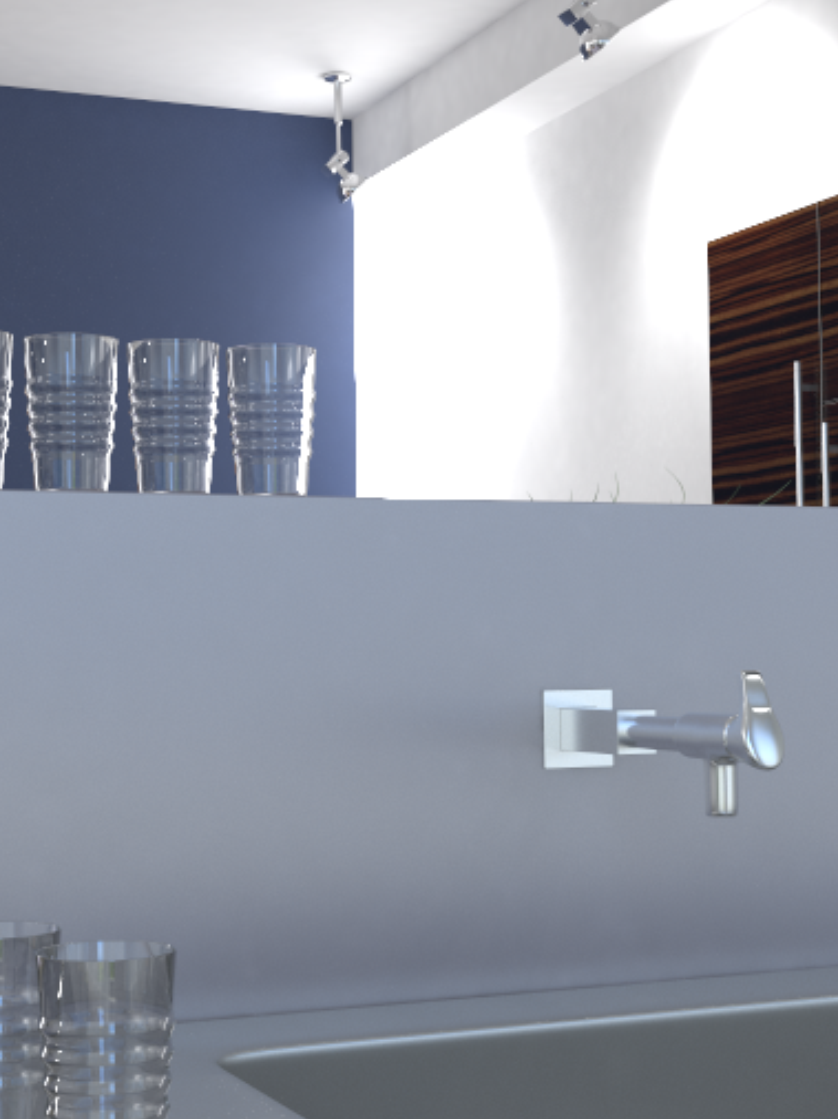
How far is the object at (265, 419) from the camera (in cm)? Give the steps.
Opposite edges: (270, 343), (270, 494)
Real span ≈ 11.9 cm
Apparent span = 494 - 343 = 151 px
Focal length ≈ 1960 px
Depth = focal length * real span / apparent span = 1960 * 11.9 / 151 = 154.5 cm
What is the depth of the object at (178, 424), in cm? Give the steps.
Opposite edges: (172, 338), (172, 492)
Real span ≈ 11.9 cm
Apparent span = 492 - 338 = 154 px
Depth = focal length * real span / apparent span = 1960 * 11.9 / 154 = 151.5 cm
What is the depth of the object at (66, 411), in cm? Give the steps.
Opposite edges: (71, 332), (71, 489)
Real span ≈ 11.9 cm
Apparent span = 489 - 332 = 157 px
Depth = focal length * real span / apparent span = 1960 * 11.9 / 157 = 148.6 cm
